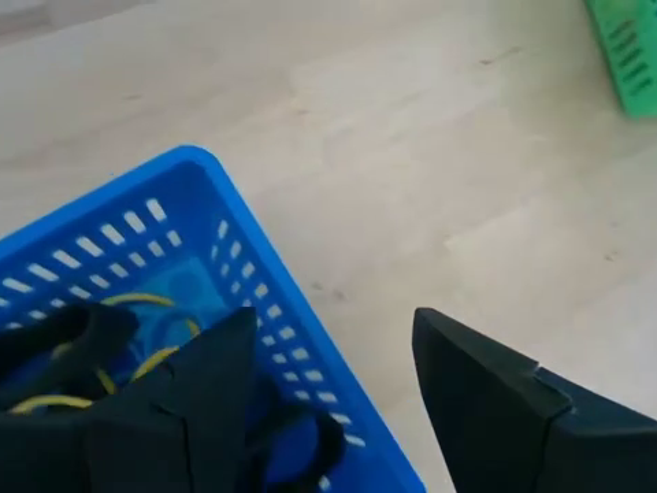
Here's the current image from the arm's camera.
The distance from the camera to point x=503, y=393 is 3 in.
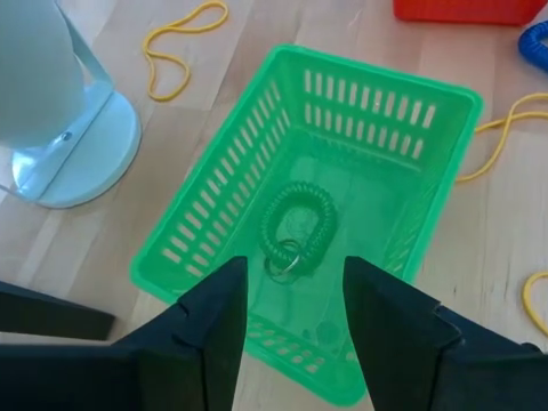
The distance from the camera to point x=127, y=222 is 10 in.
